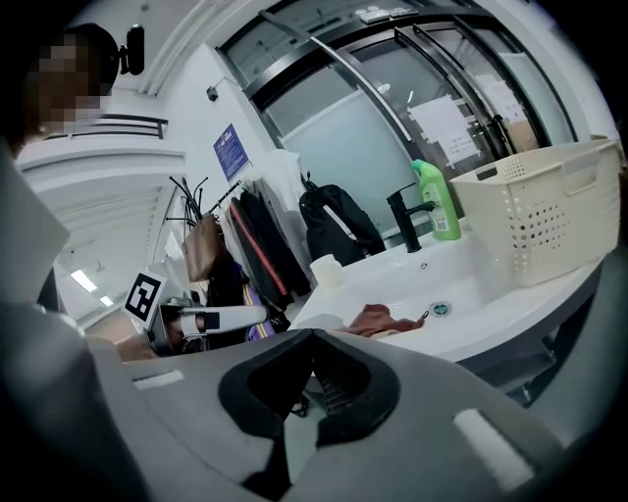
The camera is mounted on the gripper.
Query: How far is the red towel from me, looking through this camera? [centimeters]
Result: 36.6 centimeters
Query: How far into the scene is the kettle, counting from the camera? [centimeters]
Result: I don't see a kettle.
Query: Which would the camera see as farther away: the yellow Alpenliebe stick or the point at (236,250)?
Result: No yellow Alpenliebe stick in view, so I can't say.
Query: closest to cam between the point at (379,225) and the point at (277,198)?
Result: The point at (277,198)
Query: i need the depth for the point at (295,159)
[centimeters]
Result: 76.4 centimeters
